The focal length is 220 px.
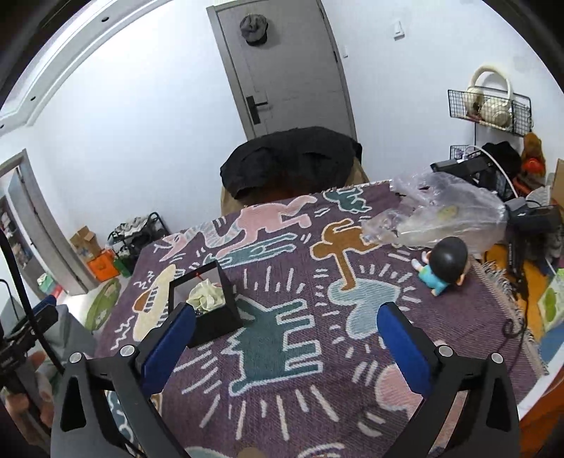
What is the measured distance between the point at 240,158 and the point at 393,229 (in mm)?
579

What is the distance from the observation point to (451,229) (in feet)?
0.83

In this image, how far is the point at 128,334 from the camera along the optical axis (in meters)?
0.34

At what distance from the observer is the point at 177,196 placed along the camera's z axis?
1.74m

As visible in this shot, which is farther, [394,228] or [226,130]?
[226,130]

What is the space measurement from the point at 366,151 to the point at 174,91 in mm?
1613

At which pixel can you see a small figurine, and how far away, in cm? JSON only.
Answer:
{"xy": [442, 266], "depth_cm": 22.8}

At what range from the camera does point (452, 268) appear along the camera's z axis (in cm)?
21.7

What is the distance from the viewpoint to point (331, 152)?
65.4cm

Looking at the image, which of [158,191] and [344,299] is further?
[158,191]

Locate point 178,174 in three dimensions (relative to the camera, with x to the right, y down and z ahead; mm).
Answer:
(-914, -583, 1627)

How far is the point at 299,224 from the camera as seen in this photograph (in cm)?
50.4

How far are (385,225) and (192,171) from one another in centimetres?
168.4

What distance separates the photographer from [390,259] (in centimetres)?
34.6

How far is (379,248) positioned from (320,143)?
17.93 inches

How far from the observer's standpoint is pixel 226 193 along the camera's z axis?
73.4 cm

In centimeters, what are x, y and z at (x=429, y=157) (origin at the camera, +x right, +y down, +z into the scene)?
(69.1, -40.8, 81.6)

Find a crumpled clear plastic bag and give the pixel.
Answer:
(437,218)

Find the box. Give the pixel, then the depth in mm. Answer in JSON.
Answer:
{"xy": [208, 310], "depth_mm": 291}

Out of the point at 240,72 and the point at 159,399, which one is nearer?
the point at 159,399
